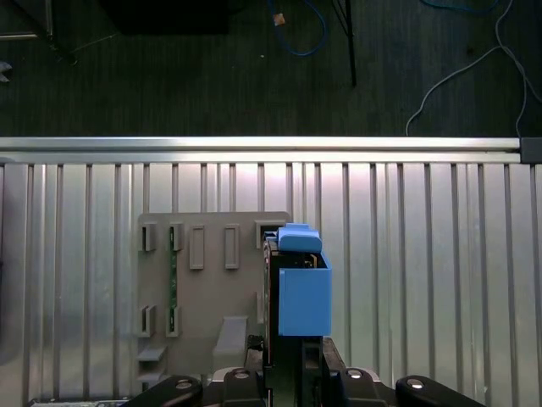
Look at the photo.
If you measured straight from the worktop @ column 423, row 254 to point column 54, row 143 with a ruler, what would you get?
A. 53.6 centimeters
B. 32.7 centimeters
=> A
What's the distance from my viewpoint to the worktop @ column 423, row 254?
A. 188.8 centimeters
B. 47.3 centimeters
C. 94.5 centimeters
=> B
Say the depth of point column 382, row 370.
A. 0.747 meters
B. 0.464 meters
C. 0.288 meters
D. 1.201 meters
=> B
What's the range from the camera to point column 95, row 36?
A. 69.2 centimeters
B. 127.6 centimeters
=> B
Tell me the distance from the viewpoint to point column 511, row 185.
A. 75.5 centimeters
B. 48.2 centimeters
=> B
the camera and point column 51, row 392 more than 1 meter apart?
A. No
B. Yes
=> A
